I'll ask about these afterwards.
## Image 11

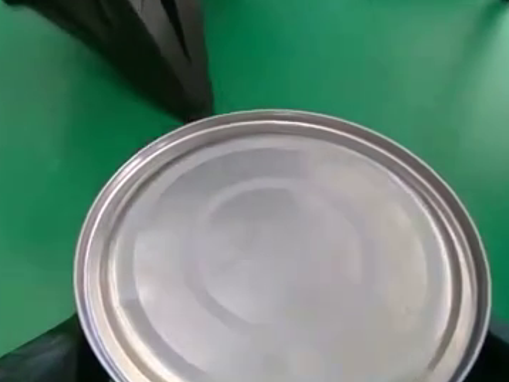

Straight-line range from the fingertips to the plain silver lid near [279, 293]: 2.3 centimeters.
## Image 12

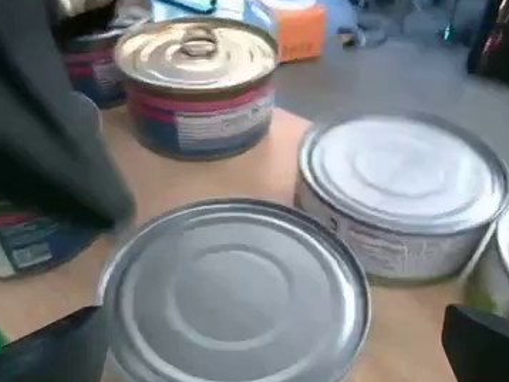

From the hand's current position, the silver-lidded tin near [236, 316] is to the left.
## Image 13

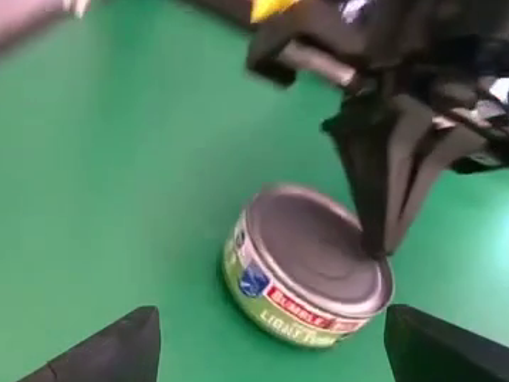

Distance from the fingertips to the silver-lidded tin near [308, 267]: 10.7 centimeters.
